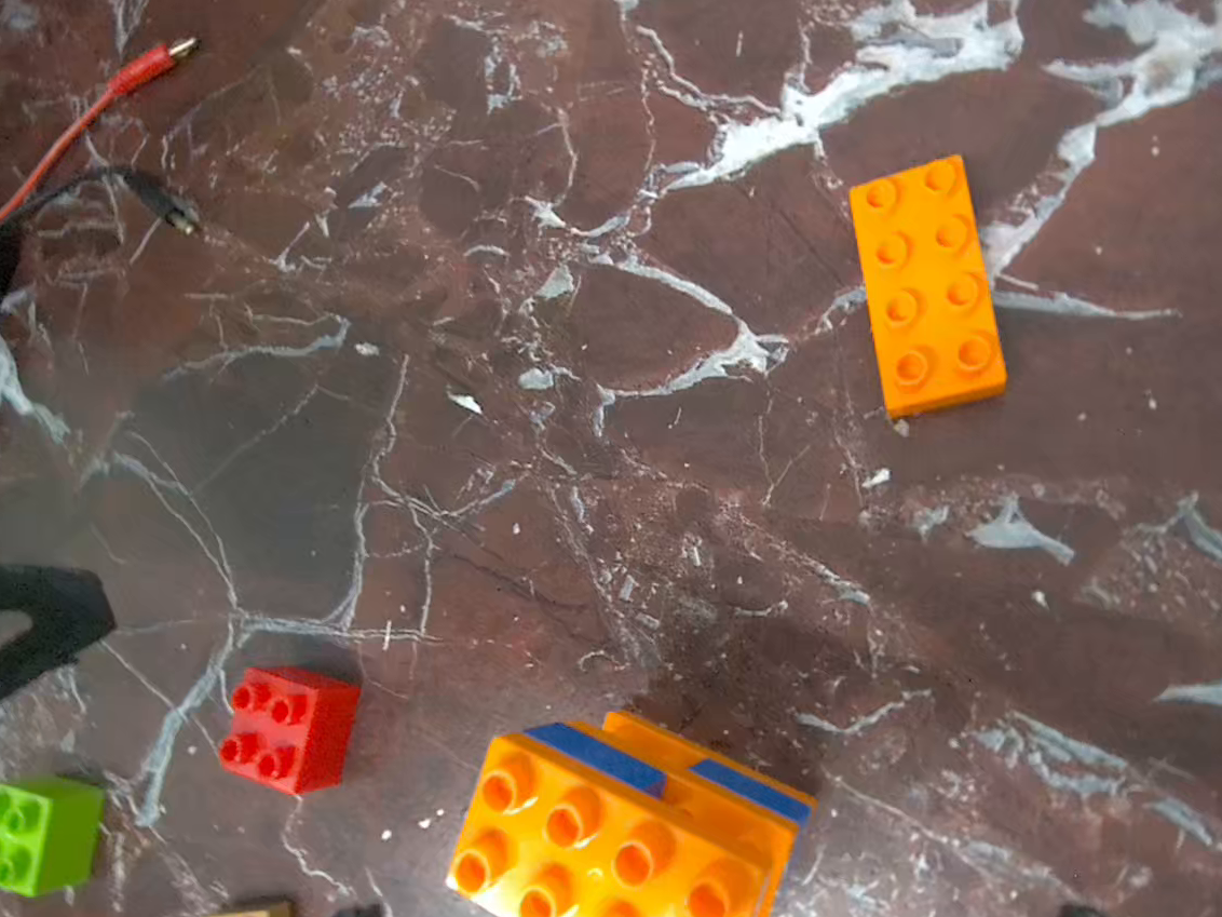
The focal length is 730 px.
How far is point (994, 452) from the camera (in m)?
0.201
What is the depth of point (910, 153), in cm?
21.9
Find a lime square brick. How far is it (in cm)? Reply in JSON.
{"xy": [40, 817], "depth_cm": 26.1}
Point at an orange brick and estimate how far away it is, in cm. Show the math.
Pixel: (911, 213)
Edges: (902, 171), (949, 405)
Apparent span = √((949 - 902)² + (405 - 171)²) = 239 px
True span ≈ 6.5 cm
Depth = focal length · true span / apparent span = 730 · 6.5 / 239 = 19.9 cm
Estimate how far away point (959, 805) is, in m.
0.192
